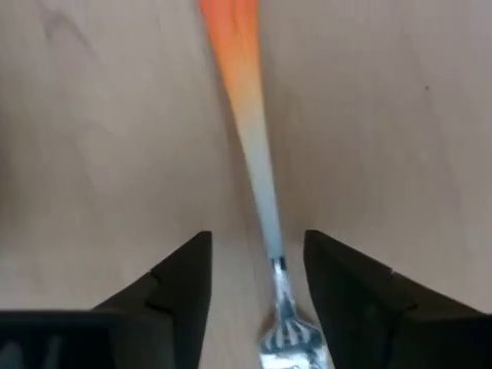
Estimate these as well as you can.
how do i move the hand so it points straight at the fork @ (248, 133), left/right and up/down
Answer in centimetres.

The gripper is lined up with the fork @ (248, 133) once it moves 0.4 cm left and 3.6 cm up.

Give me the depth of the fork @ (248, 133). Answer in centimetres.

Looking through the camera, the fork @ (248, 133) is about 9.7 cm away.

